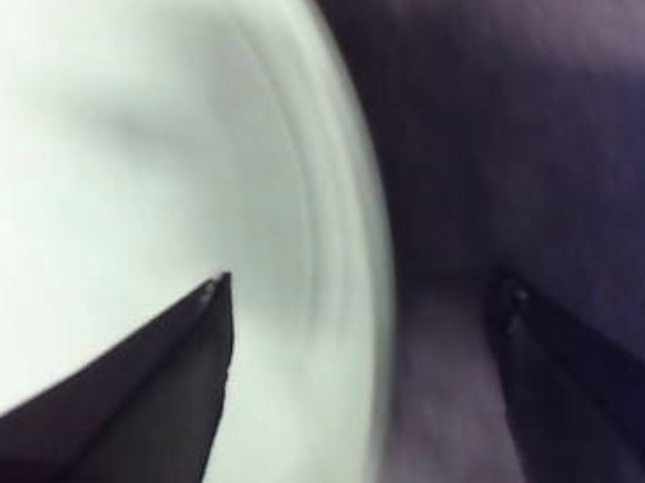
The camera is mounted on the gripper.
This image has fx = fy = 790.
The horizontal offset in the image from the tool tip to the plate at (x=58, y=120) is three inches to the left.
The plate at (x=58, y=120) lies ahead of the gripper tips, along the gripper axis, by two inches.
